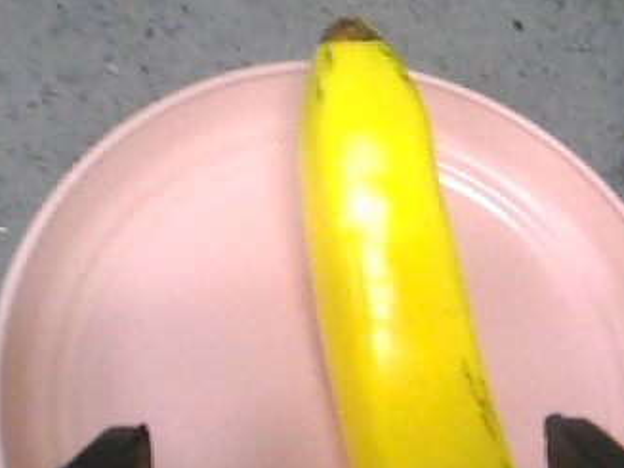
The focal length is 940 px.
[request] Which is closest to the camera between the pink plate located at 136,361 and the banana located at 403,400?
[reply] the banana
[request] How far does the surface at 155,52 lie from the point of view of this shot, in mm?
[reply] 306 millimeters
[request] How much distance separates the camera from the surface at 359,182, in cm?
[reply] 22.5 centimeters
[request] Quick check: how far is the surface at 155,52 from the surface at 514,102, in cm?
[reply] 12.4 centimeters
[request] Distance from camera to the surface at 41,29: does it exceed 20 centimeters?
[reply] yep
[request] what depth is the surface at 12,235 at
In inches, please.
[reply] 10.6 inches
